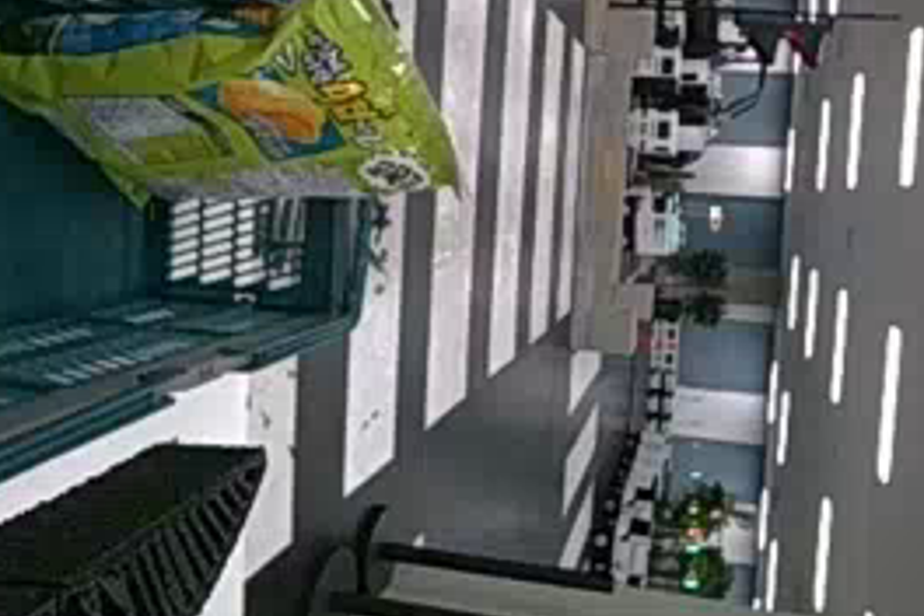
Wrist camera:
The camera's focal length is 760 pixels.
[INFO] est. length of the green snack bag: 8.5 inches
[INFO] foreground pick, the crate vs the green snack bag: the green snack bag
